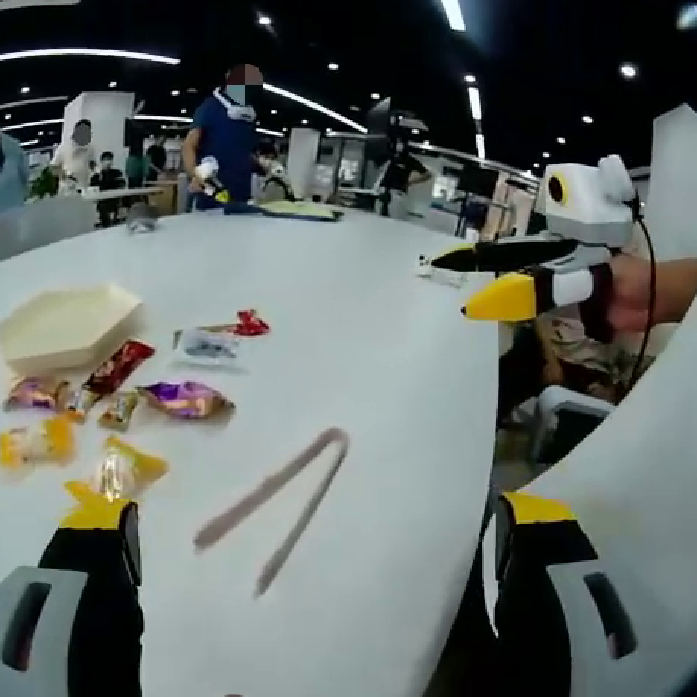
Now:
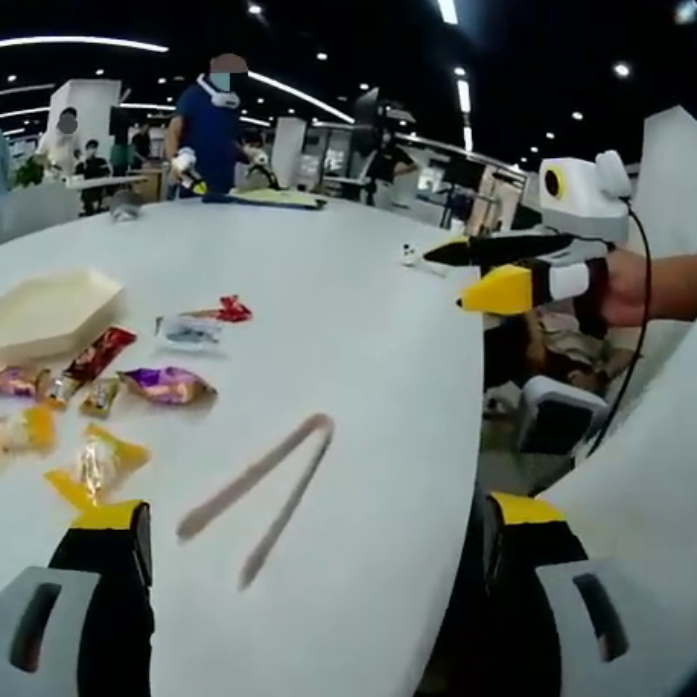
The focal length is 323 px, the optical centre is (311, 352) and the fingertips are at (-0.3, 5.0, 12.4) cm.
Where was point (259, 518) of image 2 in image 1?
[275, 528]
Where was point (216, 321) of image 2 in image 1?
[234, 336]
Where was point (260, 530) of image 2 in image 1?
[277, 540]
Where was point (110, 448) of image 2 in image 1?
[129, 460]
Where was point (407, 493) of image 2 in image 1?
[419, 503]
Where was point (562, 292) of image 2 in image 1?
[565, 299]
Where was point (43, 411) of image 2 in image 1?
[62, 422]
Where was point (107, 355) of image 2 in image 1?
[125, 368]
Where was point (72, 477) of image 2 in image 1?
[91, 487]
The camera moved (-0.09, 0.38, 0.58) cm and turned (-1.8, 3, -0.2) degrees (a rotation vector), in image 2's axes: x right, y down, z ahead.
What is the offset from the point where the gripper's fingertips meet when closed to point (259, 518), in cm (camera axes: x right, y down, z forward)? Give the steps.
Same point in image 1: (275, 528)
Lens distortion: too large to triangulate
Estimated depth ≈ 18.0 cm
Right of the camera ≈ -3.2 cm
Down from the camera ≈ 10.3 cm
Offset = (right, down, depth) - fingertips = (-3.2, 10.3, 18.0) - (-0.3, 5.0, 12.4) = (-2.9, 5.3, 5.6) cm
Is that point where the fingertips would close? no
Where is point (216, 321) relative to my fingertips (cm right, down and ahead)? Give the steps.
Same point in image 1: (234, 336)
Lens distortion: small
Corrected for the turn = (234, 336) rotated by (1.8, -3, 0.2) degrees = (216, 325)
Parallax in y = 325 - 321 = 4 px, too small to triangulate
Estimated depth ≈ 34.2 cm
Right of the camera ≈ -10.3 cm
Down from the camera ≈ -3.3 cm
Offset = (right, down, depth) - fingertips = (-10.3, -3.3, 34.2) - (-0.3, 5.0, 12.4) = (-10.0, -8.3, 21.8) cm
Is that point where the fingertips would close? no
